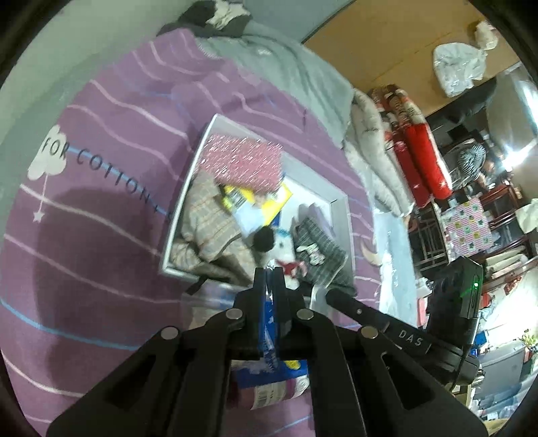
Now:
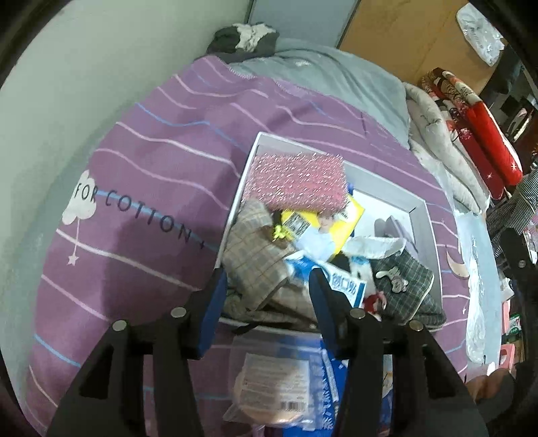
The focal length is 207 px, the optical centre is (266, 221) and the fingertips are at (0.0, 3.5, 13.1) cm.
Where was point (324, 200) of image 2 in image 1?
[261, 181]
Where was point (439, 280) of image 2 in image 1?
[352, 262]
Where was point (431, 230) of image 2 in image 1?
[348, 220]
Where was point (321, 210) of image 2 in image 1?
[258, 189]
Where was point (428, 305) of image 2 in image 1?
[342, 278]
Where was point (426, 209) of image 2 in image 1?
[346, 202]
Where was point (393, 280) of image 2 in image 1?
[311, 254]
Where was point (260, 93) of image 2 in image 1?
[222, 77]
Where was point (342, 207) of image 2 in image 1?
[275, 190]
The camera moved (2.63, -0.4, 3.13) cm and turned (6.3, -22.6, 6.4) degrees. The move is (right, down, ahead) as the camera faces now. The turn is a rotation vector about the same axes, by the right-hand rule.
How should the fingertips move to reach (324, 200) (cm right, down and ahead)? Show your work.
Same point in image 1: (261, 181)
Lens distortion: too large to triangulate
Estimated depth ≈ 18.5 cm
Right of the camera ≈ 5.4 cm
Down from the camera ≈ -2.0 cm
Offset = (right, down, depth) - fingertips = (5.4, -2.0, 18.5) - (0.0, 3.5, 13.1) = (5.4, -5.5, 5.4) cm
Between the fingers? no
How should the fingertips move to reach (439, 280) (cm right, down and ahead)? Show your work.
Same point in image 1: (352, 262)
Lens distortion: too large to triangulate
Estimated depth ≈ 18.5 cm
Right of the camera ≈ 21.9 cm
Down from the camera ≈ 7.4 cm
Offset = (right, down, depth) - fingertips = (21.9, 7.4, 18.5) - (0.0, 3.5, 13.1) = (21.9, 3.9, 5.4) cm
Between the fingers? no
